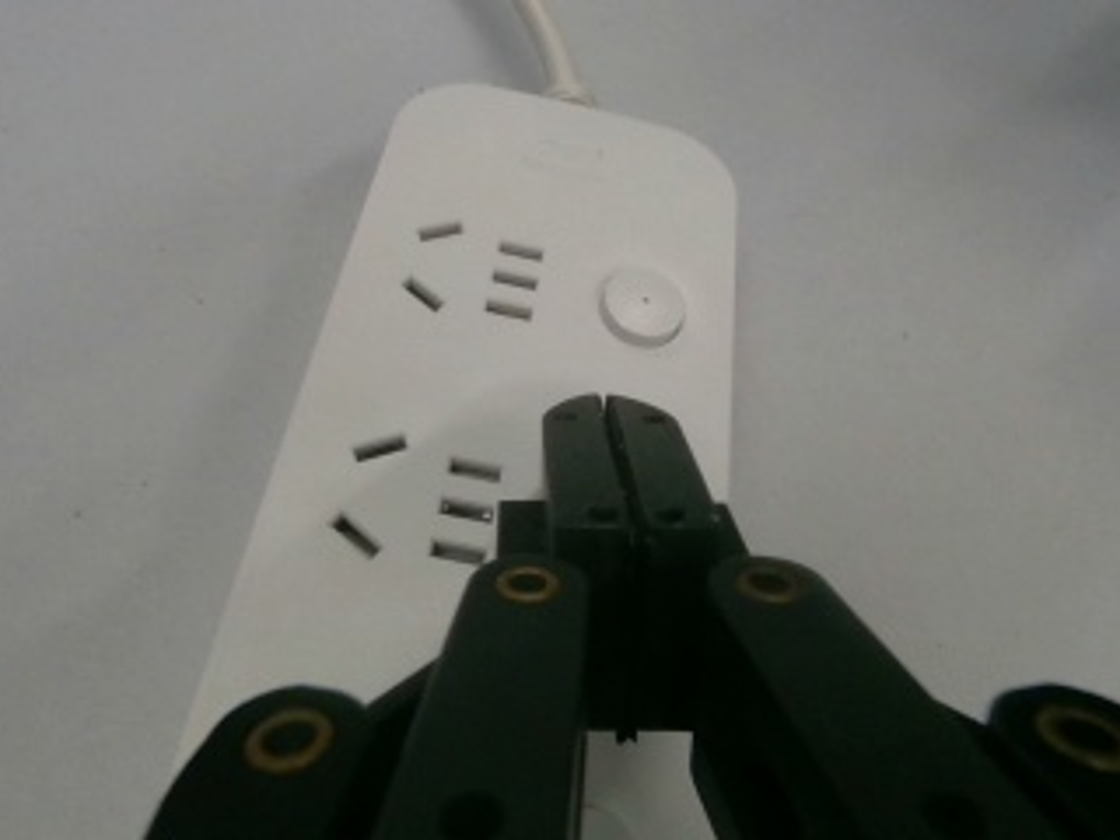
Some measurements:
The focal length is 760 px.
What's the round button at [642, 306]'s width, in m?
roughly 0.014 m
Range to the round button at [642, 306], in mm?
roughly 127 mm
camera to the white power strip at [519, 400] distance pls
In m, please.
roughly 0.118 m
